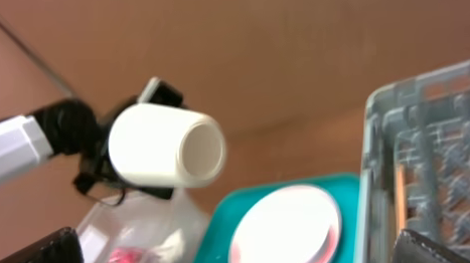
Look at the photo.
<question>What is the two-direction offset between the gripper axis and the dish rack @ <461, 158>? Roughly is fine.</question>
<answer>Aligning the claw with the dish rack @ <461, 158> in the gripper's own frame takes 0.29 metres right and 0.14 metres down.</answer>
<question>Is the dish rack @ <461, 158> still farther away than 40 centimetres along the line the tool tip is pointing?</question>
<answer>No.</answer>
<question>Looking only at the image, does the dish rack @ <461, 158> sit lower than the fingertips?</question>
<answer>No.</answer>
